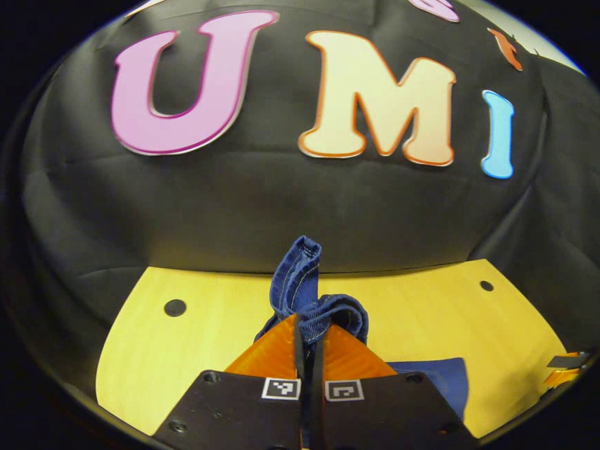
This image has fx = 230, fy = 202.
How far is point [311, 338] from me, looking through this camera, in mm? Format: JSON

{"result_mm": 112}

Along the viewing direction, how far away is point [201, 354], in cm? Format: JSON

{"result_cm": 30.6}

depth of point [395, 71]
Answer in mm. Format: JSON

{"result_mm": 277}

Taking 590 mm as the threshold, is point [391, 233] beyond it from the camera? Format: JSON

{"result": false}

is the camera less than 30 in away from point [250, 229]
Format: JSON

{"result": true}

